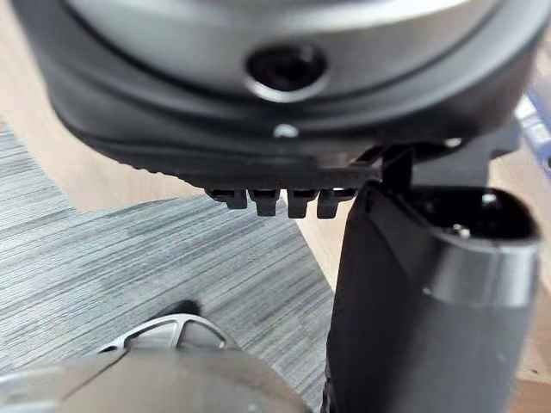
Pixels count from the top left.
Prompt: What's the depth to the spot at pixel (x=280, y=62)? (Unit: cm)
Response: roughly 4.1 cm

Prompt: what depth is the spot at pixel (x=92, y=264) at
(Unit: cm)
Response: roughly 52.2 cm

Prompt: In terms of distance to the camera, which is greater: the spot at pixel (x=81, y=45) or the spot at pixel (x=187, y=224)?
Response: the spot at pixel (x=187, y=224)

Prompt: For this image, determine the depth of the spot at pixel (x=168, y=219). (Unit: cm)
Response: roughly 59.3 cm

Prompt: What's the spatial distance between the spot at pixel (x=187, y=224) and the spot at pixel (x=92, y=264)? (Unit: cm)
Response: roughly 19.5 cm

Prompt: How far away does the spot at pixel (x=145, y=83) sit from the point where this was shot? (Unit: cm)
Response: roughly 4.5 cm

